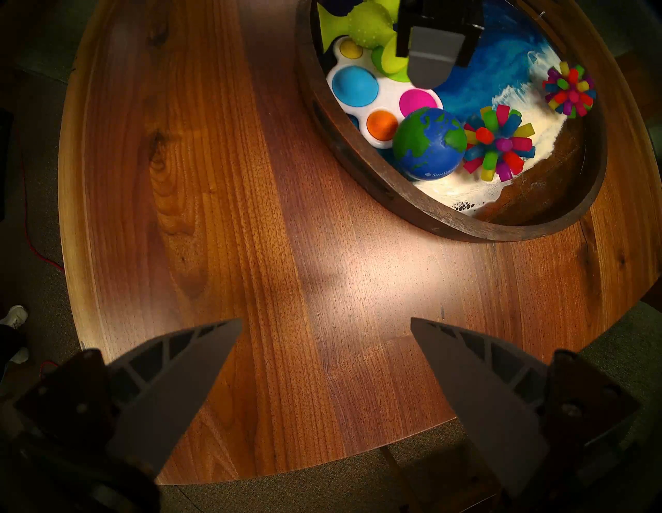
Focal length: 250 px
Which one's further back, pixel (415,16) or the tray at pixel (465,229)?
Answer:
The tray at pixel (465,229) is the more distant one.
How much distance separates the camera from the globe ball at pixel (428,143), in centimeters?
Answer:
I'd say 19.3 cm.
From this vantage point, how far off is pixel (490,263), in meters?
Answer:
About 0.273 m.
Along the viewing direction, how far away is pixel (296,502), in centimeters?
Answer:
It's roughly 100.4 cm from the lens.
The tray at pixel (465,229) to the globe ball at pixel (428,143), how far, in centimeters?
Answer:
8.5 cm
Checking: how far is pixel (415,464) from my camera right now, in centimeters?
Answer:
Depth: 106.6 cm.
